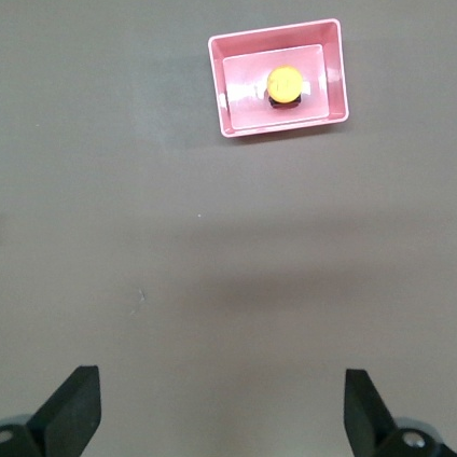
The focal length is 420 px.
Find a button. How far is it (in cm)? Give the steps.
Pixel: (285, 83)
Opposite edges: (284, 65), (284, 104)
Apparent size = 104 - 65 = 39 px
Real size: about 4.0 cm
Distance = focal length * real size / apparent size = 420 * 4.0 / 39 = 43.1 cm
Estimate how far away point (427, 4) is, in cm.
50.8
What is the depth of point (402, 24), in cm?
51.2
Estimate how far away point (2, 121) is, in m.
0.534
